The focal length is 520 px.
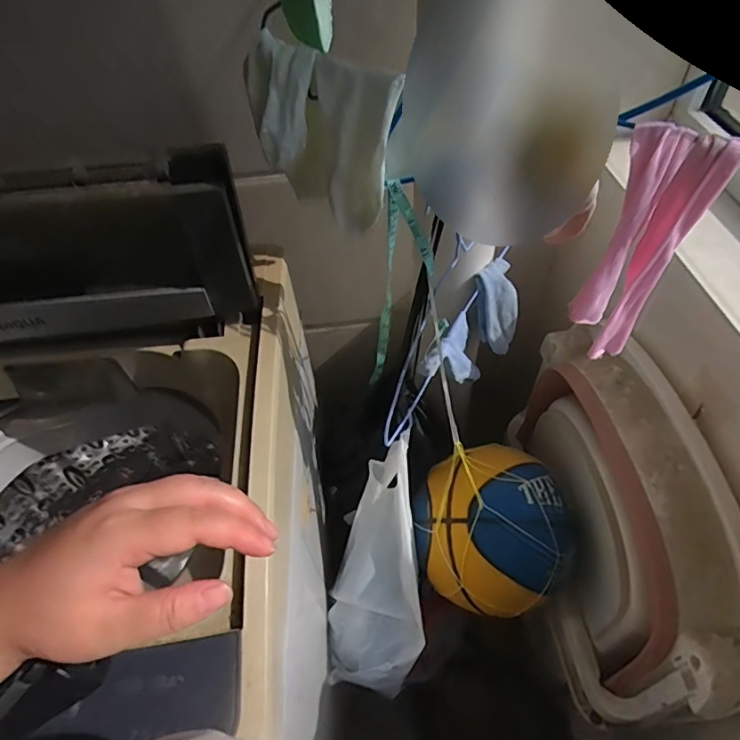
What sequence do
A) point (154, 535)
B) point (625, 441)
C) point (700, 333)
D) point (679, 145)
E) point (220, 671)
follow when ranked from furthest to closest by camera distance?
point (625, 441), point (700, 333), point (220, 671), point (679, 145), point (154, 535)

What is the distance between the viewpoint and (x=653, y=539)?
1.810 feet

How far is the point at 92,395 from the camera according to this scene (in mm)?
722

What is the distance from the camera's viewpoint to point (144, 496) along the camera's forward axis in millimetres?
265

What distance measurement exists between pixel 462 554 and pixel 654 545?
0.698 ft

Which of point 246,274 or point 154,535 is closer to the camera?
point 154,535

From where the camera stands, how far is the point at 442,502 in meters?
0.677

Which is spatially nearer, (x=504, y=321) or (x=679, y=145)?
(x=679, y=145)

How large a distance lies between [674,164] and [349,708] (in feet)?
3.510

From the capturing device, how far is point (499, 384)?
91.6 cm

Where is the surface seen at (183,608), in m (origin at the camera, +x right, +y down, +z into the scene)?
(-0.088, 0.113, 0.246)

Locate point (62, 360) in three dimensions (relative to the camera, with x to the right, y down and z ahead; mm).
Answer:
(-378, -11, 641)

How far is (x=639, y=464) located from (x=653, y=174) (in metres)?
0.331

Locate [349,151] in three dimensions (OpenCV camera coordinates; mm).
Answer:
(-19, -201, 480)

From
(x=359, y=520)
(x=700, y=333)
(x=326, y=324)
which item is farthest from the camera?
(x=326, y=324)

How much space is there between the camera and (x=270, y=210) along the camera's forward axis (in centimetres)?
74.5

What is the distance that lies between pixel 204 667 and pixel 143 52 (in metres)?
0.641

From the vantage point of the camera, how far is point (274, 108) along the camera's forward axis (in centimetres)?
46.2

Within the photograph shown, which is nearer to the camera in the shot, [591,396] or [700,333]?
[700,333]

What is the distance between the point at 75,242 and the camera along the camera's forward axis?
51.5cm

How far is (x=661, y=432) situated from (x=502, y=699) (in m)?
0.728

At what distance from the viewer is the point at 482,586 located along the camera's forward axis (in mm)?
644

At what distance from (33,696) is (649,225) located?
0.507 meters
